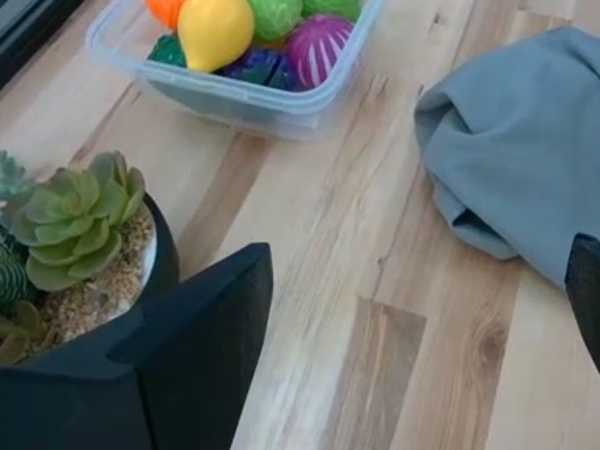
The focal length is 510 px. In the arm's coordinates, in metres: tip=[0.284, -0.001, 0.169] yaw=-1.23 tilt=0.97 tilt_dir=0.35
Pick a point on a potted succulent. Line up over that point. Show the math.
Potted succulent: pixel (3, 284)
Going straight down, the gripper lands at: (392, 417)
Gap right in the image ~ -0.163 m
Gap up in the image ~ 0.035 m
Image right, in the arm's axes = (cos(yaw), sin(yaw)) = (cos(-1.23), sin(-1.23)) = (0.334, -0.942)
Image up, in the arm's axes = (-sin(yaw), cos(yaw)) = (0.942, 0.334)
Move = gap right * image right + gap up * image up = -0.163 * (0.334, -0.942) + 0.035 * (0.942, 0.334) = (-0.021, 0.165) m
Goal = tip + move = (0.284, -0.001) + (-0.021, 0.165) = (0.263, 0.164) m
Length of the move = sqrt((-0.021)**2 + 0.165**2) = 0.166 m
Lined up to begin with (within 0.02 m)? 0.166 >= 0.02, so no
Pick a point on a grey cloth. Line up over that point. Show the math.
Grey cloth: pixel (589, 137)
Going straight down, the gripper lands at: (392, 417)
Gap right in the image ~ 0.113 m
Gap up in the image ~ 0.136 m
Image right, in the arm's axes = (cos(yaw), sin(yaw)) = (cos(-1.23), sin(-1.23)) = (0.334, -0.942)
Image up, in the arm's axes = (-sin(yaw), cos(yaw)) = (0.942, 0.334)
Move = gap right * image right + gap up * image up = 0.113 * (0.334, -0.942) + 0.136 * (0.942, 0.334) = (0.166, -0.061) m
Goal = tip + move = (0.284, -0.001) + (0.166, -0.061) = (0.450, -0.062) m
Length of the move = sqrt(0.166**2 + (-0.061)**2) = 0.177 m
Lined up to begin with (within 0.02 m)? 0.177 >= 0.02, so no
